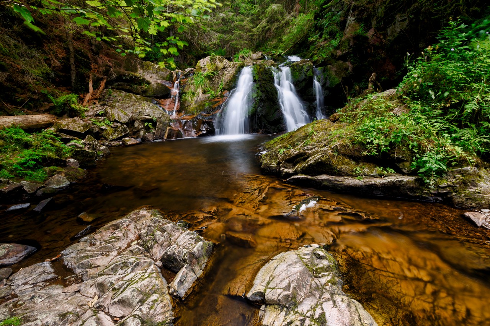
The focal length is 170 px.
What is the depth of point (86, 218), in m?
3.172
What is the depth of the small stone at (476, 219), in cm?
251.0
